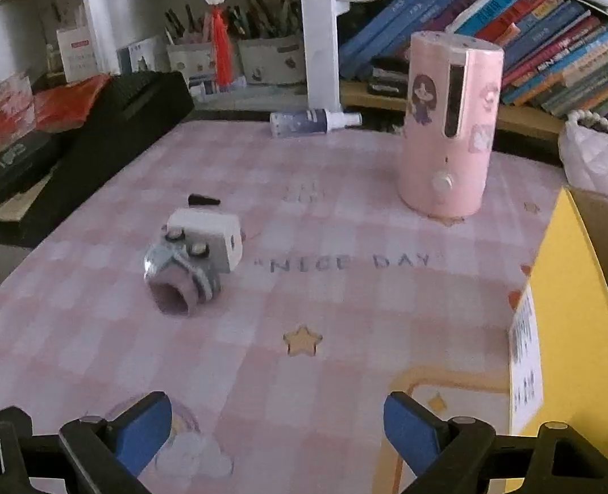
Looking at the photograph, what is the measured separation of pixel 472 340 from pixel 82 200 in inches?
17.14

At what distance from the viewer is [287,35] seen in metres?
0.69

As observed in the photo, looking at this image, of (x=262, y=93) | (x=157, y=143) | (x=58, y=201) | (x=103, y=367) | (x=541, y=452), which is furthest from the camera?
(x=262, y=93)

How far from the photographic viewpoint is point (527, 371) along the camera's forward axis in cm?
21.8

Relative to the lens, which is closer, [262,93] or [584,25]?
[584,25]

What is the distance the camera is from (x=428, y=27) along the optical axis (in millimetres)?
535

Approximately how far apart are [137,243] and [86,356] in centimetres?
13.3

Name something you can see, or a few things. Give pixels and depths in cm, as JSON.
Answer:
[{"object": "yellow cardboard box", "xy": [575, 330], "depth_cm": 16.4}, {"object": "car", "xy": [181, 276], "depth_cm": 28.7}, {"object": "block", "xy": [208, 236], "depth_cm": 31.4}]

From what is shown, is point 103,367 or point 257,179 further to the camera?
point 257,179

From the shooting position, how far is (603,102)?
0.50 meters

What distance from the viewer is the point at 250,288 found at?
0.32 meters

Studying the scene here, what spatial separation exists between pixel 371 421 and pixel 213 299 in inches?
5.93

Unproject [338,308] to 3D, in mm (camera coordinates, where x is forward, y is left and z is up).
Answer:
(305, -25, -44)

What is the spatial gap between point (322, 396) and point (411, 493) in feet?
0.63

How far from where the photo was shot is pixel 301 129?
540 millimetres

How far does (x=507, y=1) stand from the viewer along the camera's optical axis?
472 mm

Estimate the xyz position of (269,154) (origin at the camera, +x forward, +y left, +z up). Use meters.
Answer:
(0.512, 0.042, 0.114)

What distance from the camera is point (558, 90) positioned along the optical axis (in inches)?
20.69
